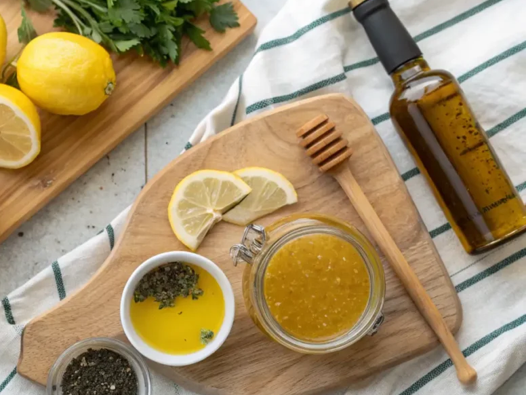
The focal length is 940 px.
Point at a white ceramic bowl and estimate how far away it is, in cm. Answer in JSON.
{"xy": [129, 300], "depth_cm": 50.0}
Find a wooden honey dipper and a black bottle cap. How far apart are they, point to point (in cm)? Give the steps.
Wooden honey dipper: at (336, 165), depth ≈ 50.7 cm
Black bottle cap: at (384, 29), depth ≈ 49.5 cm
Difference in the image plane ≈ 7.5 cm
Depth difference = 50.7 - 49.5 = 1.2 cm
Total distance = √(difference in the image plane² + depth difference²) = √(7.5² + 1.2²) = 7.6 cm
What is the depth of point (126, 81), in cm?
55.4
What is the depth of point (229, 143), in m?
0.518
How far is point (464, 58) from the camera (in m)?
0.540
